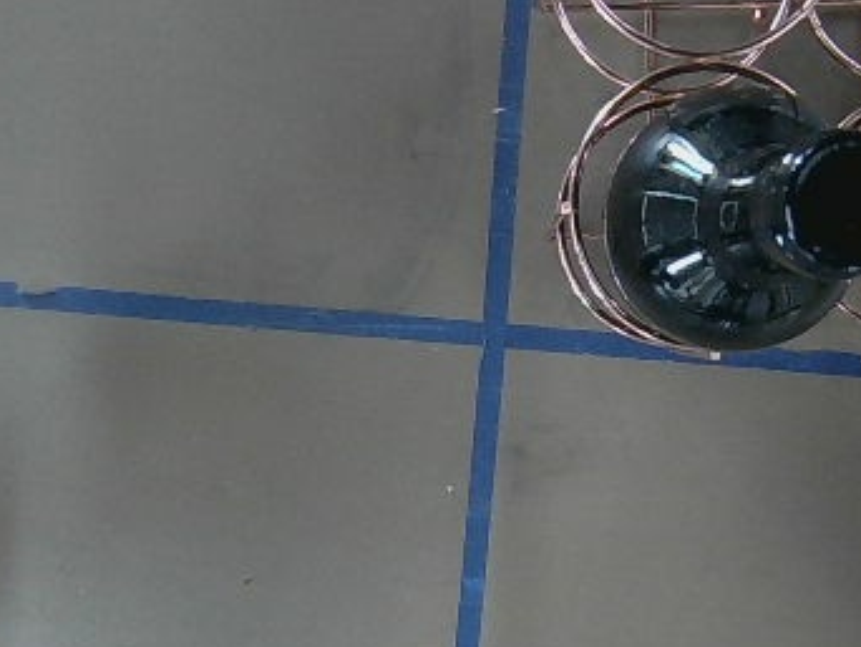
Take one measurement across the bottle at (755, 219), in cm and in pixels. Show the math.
Physical span ≈ 6.9 cm
Opposite edges: (658, 118), (835, 303)
Span in pixels = √((835 − 658)² + (303 − 118)²) = 256 px
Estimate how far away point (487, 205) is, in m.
0.47
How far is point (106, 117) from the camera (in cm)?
45.4
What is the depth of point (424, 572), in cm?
48.2
